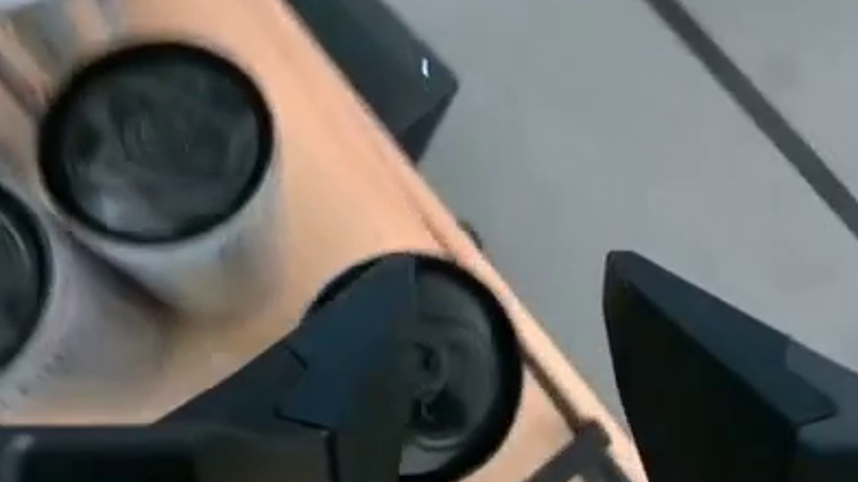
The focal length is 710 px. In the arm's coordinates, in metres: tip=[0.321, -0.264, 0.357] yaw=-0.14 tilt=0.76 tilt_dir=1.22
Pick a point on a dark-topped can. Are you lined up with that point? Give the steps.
Dark-topped can: at (446, 360)
Spot straight below the gripper: (439, 337)
Offset right in the image ≈ 0.002 m
Offset up in the image ≈ -0.006 m
Image right, in the arm's axes = (cos(yaw), sin(yaw)) = (cos(-0.14), sin(-0.14)) = (0.990, -0.140)
Image up, in the arm's axes = (-sin(yaw), cos(yaw)) = (0.140, 0.990)
Move = offset right × image right + offset up × image up = 0.002 × (0.990, -0.140) + (-0.006) × (0.140, 0.990) = (0.001, -0.006) m
Goal = tip + move = (0.321, -0.264) + (0.001, -0.006) = (0.322, -0.270) m
Length of the move = √(0.001² + (-0.006)²) = 0.006 m
Lined up (within 0.02 m)? 0.006 < 0.02, so yes
